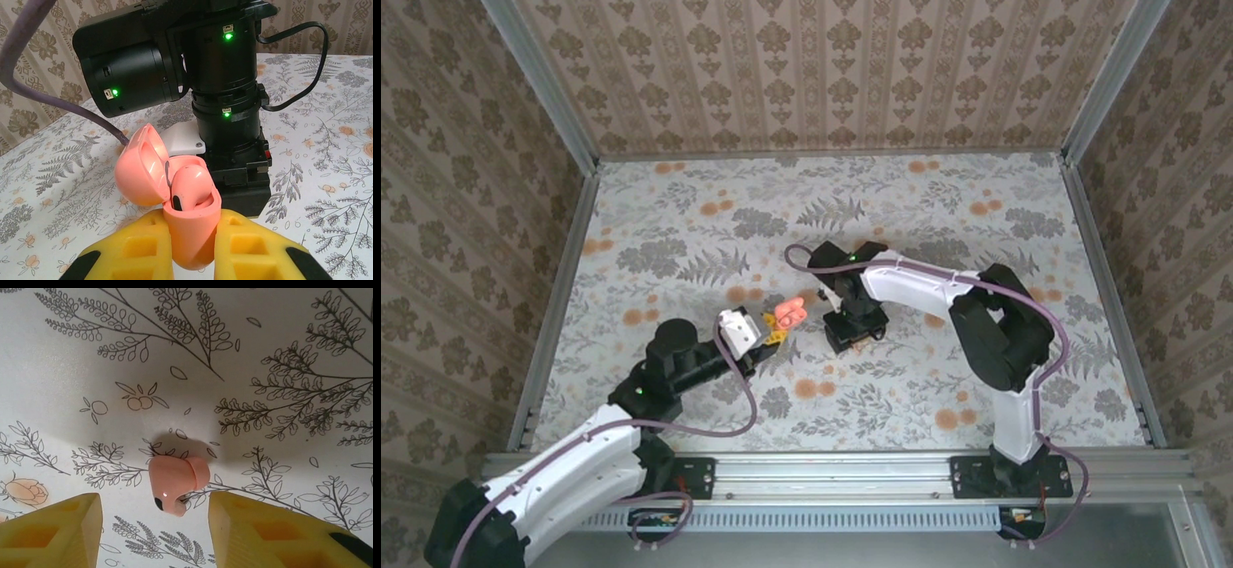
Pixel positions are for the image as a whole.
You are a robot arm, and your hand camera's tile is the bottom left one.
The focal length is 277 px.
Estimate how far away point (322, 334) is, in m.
0.080
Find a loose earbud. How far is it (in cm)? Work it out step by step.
Pixel: (178, 479)
Endpoints: (151, 486), (206, 486)
Apparent span = 206 − 151 = 55 px
Real span ≈ 2.1 cm
Distance from the camera = focal length × real span ÷ apparent span = 277 × 2.1 ÷ 55 = 10.6 cm
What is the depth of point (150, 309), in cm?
8.1
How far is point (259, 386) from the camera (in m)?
0.089
